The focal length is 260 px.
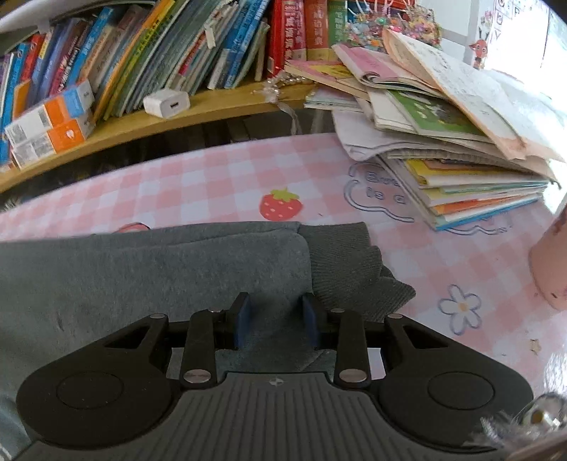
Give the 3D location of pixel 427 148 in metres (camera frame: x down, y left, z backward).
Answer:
(-0.073, -0.130, -0.187)

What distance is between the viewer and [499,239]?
0.654 feet

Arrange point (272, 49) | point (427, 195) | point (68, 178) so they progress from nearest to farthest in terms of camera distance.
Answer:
1. point (427, 195)
2. point (272, 49)
3. point (68, 178)

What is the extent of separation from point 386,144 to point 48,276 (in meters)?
0.288

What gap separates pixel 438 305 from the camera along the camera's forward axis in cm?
16.3

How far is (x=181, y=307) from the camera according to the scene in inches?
5.56

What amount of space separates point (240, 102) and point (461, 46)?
368mm

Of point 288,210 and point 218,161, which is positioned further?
point 218,161

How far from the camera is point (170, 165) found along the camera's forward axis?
0.285m

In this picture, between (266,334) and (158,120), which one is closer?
(266,334)

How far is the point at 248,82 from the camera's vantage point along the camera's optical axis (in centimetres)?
35.5

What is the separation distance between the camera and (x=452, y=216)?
202 mm

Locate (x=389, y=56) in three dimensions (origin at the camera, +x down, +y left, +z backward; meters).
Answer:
(-0.219, -0.141, -0.246)

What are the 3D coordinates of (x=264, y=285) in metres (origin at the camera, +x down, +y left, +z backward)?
(0.028, 0.005, -0.148)

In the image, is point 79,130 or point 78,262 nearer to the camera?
point 78,262

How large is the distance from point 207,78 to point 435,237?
368mm

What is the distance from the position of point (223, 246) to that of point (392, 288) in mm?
108

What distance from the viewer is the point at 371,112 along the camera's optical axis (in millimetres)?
195

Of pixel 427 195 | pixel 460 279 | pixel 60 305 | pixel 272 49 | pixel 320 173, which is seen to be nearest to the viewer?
pixel 60 305

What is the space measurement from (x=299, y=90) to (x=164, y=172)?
0.667 ft

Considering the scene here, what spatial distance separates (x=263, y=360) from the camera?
0.425 feet

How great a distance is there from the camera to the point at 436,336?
0.067m

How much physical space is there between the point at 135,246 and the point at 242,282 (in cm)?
8.0
